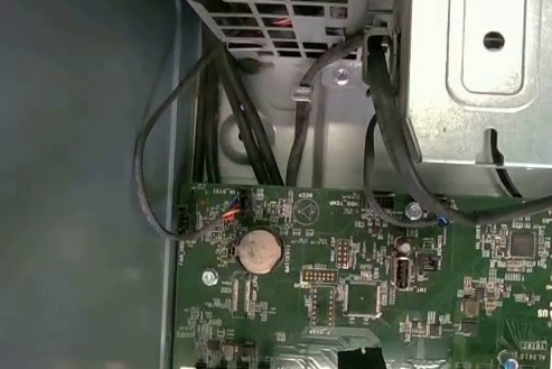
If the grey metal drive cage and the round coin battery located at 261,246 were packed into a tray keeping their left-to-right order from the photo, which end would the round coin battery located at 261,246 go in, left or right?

left

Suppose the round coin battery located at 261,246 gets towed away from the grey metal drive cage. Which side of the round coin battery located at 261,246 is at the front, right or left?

left

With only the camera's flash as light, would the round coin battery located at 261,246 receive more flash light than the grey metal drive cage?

no

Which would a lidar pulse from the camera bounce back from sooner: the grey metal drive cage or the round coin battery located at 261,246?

the grey metal drive cage

